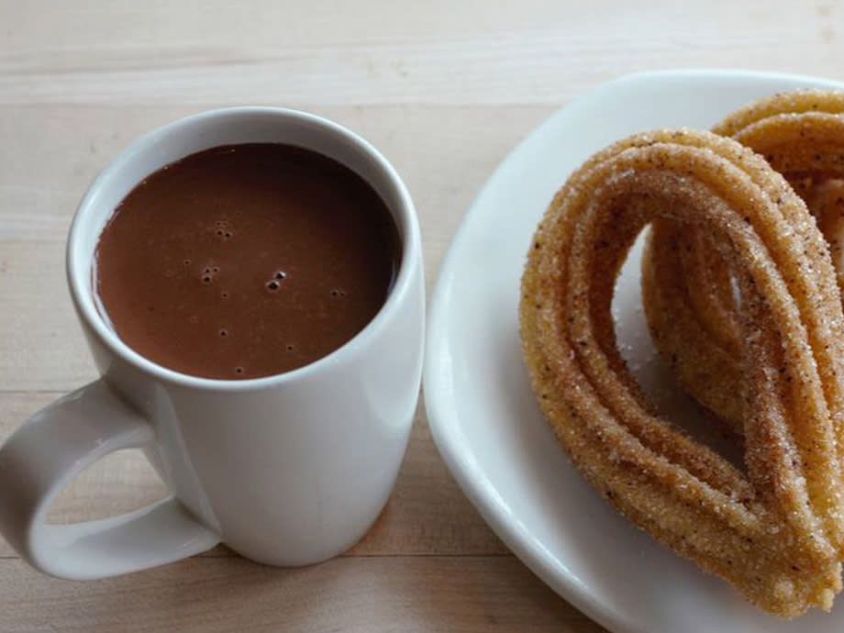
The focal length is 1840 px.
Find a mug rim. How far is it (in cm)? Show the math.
Position in the image: (274, 379)
Opposite edges: (70, 280), (418, 226)
Span in the image = sqrt((418 - 70)^2 + (280 - 226)^2) = 352 px
Physical span ≈ 7.6 cm
Depth = focal length * physical span / span in the image = 1840 * 7.6 / 352 = 39.7 cm
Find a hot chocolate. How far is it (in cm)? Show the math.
Position in the image: (245, 260)
Opposite edges: (97, 284), (398, 237)
Span in the image = sqrt((398 - 97)^2 + (284 - 237)^2) = 305 px
Physical span ≈ 6.6 cm
Depth = focal length * physical span / span in the image = 1840 * 6.6 / 305 = 39.8 cm
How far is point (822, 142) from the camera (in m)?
0.470
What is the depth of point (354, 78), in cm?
57.2
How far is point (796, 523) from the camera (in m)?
0.407
